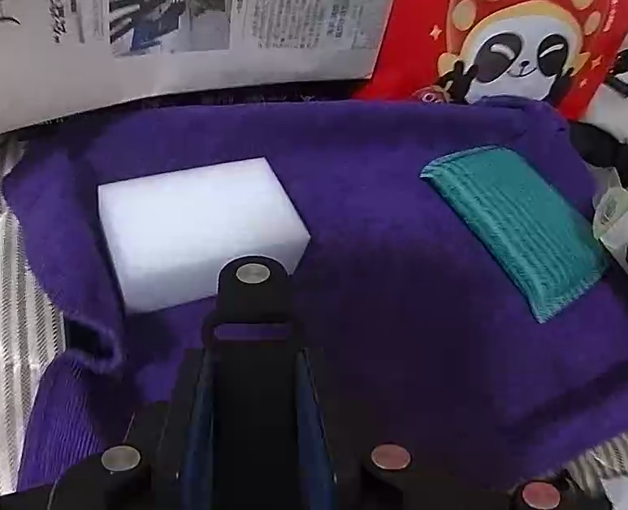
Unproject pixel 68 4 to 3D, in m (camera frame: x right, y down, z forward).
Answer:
(-0.105, -0.110, 0.179)

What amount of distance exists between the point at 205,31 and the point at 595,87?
33.7 cm

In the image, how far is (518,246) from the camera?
10.52 inches

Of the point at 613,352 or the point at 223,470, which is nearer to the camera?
the point at 223,470

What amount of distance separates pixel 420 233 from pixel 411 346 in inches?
2.84

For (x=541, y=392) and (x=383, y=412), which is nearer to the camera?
(x=383, y=412)

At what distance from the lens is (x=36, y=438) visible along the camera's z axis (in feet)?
0.430

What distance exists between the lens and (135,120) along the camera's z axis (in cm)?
23.1

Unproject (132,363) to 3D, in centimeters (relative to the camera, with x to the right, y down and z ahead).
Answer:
(-7.1, 4.4, 18.5)

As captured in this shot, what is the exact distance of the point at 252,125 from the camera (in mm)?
258

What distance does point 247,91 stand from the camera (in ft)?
0.865

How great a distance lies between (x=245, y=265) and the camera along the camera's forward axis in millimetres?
152

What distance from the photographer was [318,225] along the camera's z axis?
259 mm

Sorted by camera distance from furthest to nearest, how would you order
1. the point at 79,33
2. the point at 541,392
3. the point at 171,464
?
the point at 541,392
the point at 79,33
the point at 171,464

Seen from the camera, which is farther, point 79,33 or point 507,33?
point 507,33

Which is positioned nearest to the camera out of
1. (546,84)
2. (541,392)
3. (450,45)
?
(541,392)

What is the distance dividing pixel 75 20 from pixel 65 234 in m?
0.097

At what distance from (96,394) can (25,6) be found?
0.523 feet

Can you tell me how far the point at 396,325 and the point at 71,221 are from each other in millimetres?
153

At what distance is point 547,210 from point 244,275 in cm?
22.7

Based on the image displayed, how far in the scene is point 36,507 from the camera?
0.066 m

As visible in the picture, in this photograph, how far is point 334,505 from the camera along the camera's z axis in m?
0.073

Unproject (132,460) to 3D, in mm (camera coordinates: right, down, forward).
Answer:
(-30, 36, 76)
